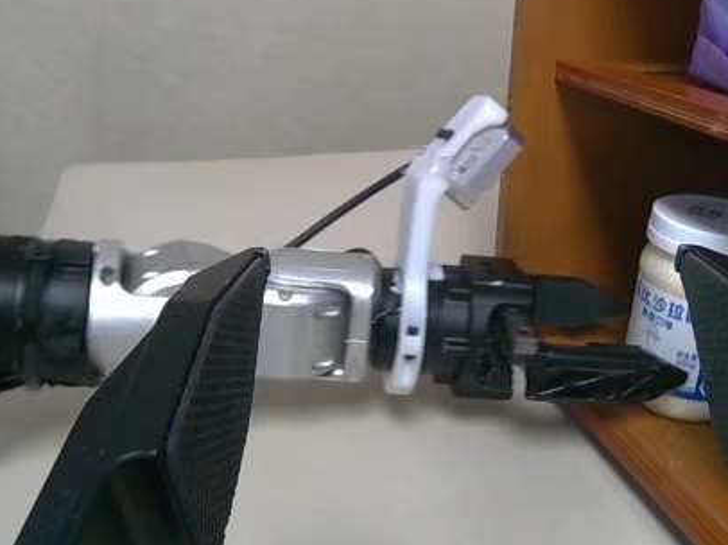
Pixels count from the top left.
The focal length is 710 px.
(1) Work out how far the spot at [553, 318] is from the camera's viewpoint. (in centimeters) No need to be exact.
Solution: 30
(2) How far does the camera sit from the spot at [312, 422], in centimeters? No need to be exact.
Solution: 34
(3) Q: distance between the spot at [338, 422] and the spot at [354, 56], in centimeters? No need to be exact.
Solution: 59
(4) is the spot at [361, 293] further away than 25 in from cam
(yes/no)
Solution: no
